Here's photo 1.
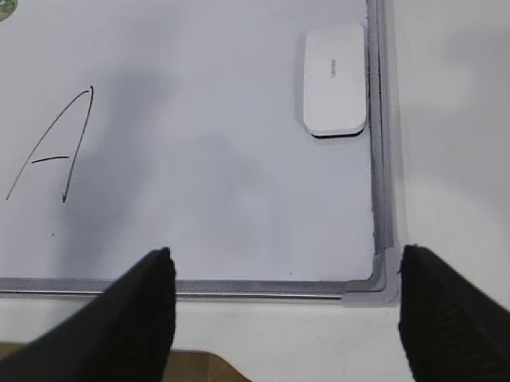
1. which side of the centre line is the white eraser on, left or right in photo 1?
right
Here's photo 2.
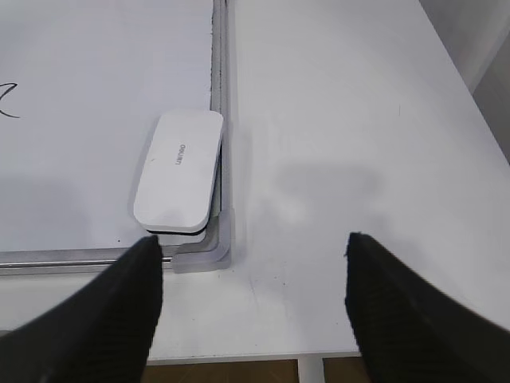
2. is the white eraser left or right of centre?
left
